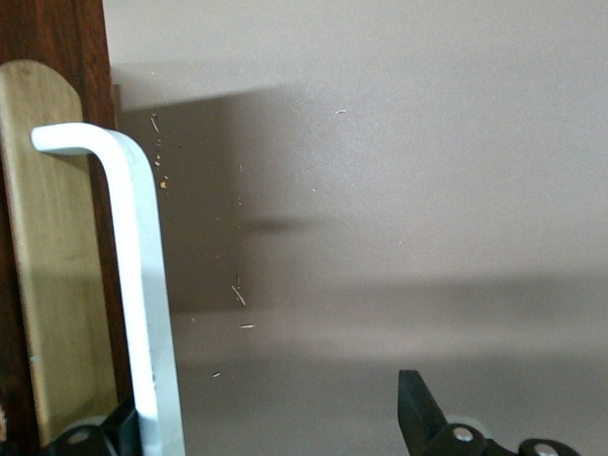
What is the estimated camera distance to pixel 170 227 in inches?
11.49

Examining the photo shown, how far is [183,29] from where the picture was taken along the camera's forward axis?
0.913 feet

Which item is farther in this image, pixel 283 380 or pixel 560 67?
pixel 283 380

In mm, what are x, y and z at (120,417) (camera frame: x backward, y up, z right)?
(-117, -58, -57)

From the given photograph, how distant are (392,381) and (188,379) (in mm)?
157

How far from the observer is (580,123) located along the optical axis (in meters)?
0.227

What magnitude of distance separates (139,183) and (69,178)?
0.112 feet

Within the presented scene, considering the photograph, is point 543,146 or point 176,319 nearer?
point 543,146

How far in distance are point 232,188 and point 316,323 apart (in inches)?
4.51

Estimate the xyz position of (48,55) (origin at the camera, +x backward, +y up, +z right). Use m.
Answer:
(-0.133, 0.059, -0.088)

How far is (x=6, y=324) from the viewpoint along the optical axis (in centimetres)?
11.5

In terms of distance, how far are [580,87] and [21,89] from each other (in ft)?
0.911

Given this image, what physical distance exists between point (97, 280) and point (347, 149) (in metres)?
0.175

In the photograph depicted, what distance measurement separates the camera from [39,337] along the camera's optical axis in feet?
0.385

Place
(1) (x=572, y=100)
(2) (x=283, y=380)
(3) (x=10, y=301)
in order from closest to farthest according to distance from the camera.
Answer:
(3) (x=10, y=301), (1) (x=572, y=100), (2) (x=283, y=380)

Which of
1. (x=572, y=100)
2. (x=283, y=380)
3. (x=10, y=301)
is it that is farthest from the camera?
(x=283, y=380)

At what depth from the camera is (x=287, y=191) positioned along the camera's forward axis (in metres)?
0.270

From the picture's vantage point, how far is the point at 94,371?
5.19 inches

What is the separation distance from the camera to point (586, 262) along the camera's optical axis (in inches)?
9.11

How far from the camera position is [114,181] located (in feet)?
0.374

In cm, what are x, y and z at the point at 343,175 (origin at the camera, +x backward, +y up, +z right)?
(-26.1, 3.6, 2.7)

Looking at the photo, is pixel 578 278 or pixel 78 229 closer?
pixel 78 229

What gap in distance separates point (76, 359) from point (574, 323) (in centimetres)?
26.9
